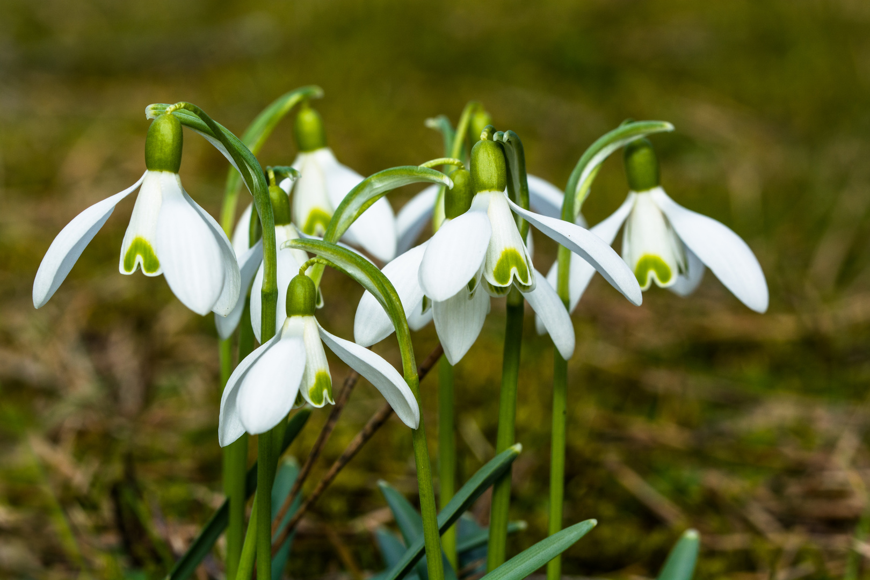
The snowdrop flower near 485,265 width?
~4.3 centimeters
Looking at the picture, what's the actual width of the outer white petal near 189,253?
~1.2 centimeters
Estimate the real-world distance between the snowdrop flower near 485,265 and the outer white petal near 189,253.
~5.2 centimeters
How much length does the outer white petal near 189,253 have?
~2.2 centimeters
